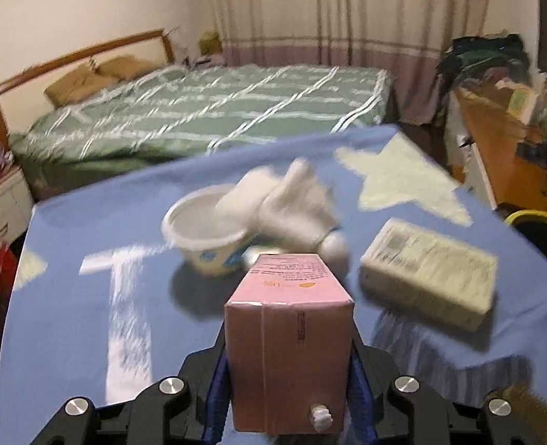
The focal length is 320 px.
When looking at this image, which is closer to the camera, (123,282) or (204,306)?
(204,306)

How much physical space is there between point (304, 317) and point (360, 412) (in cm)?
3.1

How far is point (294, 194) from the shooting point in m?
0.273

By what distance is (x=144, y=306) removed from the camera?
27.2 centimetres

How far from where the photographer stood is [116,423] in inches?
2.45

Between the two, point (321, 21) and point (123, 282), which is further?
point (321, 21)

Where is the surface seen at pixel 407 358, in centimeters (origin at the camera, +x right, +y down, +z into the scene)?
(10.2, 10.2, 21.1)

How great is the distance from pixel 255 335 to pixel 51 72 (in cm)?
256.8

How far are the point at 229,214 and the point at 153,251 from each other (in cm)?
11.4

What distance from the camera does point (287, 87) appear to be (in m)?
1.680

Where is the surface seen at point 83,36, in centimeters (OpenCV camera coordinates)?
(-153.0, -153.7, 192.6)

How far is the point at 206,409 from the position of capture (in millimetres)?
68

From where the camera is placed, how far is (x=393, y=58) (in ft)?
8.426

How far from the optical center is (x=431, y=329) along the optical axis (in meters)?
0.229

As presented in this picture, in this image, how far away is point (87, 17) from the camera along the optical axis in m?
1.884

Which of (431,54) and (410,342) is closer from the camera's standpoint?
(410,342)

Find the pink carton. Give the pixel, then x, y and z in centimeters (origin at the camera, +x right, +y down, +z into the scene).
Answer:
(288, 346), at (0.4, 3.6, 8.7)

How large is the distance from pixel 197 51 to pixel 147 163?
9.064 ft
